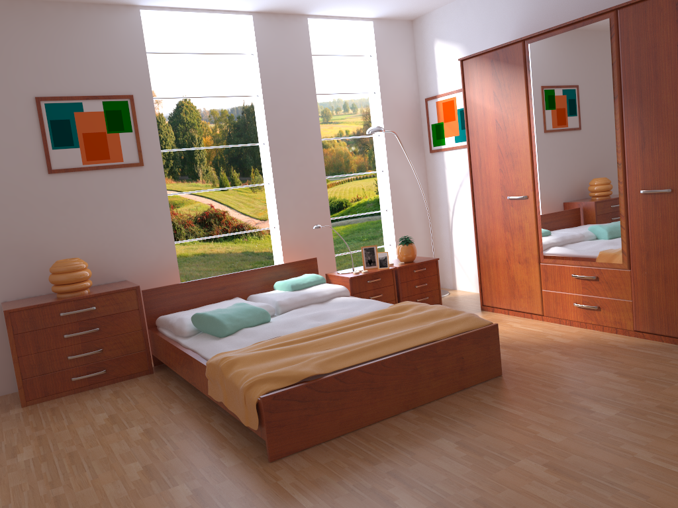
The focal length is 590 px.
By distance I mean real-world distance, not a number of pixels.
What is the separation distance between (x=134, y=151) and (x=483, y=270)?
9.23ft

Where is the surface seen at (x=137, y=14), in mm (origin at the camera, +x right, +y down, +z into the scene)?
(-1470, -1750, 4280)

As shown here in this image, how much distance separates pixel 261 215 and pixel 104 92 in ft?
9.93

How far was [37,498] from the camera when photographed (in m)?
2.46

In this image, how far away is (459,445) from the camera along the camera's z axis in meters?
2.50

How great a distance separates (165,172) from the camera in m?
6.50

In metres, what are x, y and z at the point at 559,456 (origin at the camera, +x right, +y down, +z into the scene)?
(0.87, 0.80, 2.32)

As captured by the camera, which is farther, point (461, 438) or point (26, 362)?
point (26, 362)

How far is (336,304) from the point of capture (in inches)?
164

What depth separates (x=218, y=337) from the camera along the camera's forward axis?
3587 mm

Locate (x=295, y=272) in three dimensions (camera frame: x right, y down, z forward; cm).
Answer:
(-35, 15, 477)

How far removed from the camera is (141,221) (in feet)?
14.3

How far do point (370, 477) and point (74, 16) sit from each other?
3639mm

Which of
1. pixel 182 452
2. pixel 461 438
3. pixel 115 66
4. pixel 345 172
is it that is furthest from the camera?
pixel 345 172

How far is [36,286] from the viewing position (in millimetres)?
4018

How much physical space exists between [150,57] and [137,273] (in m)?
3.08

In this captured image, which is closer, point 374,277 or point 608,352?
point 608,352

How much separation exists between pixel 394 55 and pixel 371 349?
3482 millimetres

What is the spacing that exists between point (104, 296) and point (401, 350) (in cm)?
208

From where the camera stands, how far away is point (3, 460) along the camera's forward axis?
2880mm

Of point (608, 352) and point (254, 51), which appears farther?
point (254, 51)

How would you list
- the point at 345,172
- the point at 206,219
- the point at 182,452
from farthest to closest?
the point at 345,172 > the point at 206,219 > the point at 182,452

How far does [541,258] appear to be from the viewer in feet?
13.7
